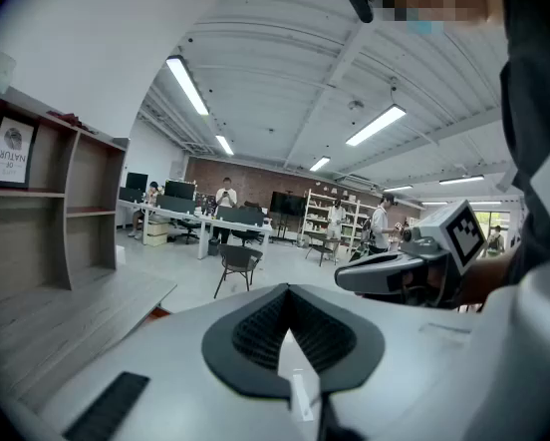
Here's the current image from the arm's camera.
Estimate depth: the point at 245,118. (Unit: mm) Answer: approx. 2819 mm
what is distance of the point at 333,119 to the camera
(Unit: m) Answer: approx. 2.260 m
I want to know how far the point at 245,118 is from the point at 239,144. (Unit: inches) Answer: approx. 60.9 in
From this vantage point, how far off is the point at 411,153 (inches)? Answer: approx. 94.1 in
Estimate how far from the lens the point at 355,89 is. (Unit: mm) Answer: approx. 1437 mm
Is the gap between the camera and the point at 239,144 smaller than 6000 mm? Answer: yep
